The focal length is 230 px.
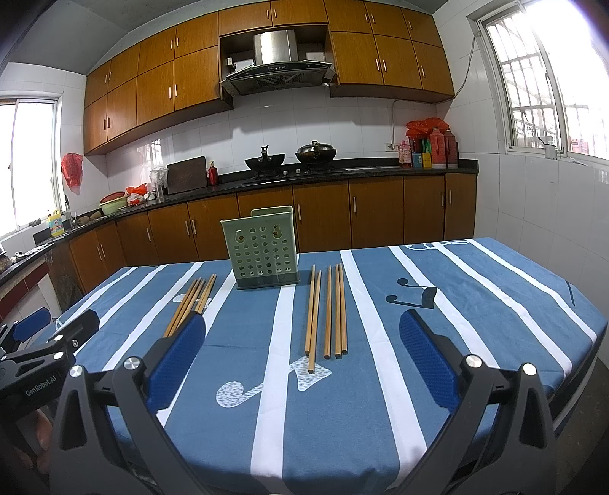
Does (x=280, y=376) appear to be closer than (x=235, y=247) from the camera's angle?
Yes

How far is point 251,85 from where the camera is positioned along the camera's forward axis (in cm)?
154.8

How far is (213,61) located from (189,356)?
206.9cm

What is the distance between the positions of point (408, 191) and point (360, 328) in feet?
4.968

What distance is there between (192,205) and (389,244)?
4.842 ft

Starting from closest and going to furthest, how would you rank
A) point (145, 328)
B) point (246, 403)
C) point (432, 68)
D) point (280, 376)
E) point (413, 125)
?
1. point (246, 403)
2. point (280, 376)
3. point (145, 328)
4. point (432, 68)
5. point (413, 125)

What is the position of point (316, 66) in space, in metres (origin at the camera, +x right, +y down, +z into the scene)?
(0.097, -1.345, 1.339)

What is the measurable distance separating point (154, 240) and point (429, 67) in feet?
9.054

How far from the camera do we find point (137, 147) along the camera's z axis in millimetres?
1833

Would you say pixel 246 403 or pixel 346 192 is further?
pixel 346 192

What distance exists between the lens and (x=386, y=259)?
0.524 m

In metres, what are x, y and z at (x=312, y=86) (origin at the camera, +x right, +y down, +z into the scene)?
(0.082, -1.469, 1.751)

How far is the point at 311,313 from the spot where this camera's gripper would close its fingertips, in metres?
0.233

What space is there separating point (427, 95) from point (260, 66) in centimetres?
147.9

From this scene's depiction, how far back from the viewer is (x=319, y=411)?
0.641 ft

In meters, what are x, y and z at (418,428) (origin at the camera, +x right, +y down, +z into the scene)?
(0.109, 0.171, 0.152)

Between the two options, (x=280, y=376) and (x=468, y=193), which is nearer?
(x=280, y=376)

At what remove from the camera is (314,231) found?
1.632 metres

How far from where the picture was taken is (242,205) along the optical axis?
5.053 ft

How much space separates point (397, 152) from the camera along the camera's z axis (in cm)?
198.5

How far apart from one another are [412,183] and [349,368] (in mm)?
1612

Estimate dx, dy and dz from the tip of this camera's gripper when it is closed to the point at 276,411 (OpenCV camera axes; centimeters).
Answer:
(-2.8, 13.1, 6.8)

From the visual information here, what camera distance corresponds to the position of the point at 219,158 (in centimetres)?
194.5

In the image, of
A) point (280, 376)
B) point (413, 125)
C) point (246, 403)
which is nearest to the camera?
point (246, 403)

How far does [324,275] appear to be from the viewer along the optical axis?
1.571ft

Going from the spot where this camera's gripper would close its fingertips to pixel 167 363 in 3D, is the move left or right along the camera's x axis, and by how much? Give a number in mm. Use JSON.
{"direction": "left", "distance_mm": 53}

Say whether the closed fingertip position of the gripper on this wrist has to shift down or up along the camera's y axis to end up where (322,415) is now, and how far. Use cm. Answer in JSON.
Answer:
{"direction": "down", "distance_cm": 13.0}
